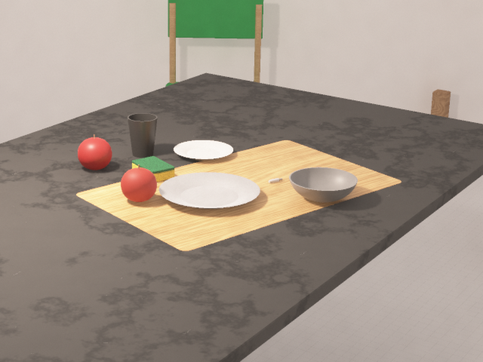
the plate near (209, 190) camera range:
2.3 m
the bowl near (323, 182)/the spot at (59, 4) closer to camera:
the bowl near (323, 182)
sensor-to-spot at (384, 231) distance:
2.1 m
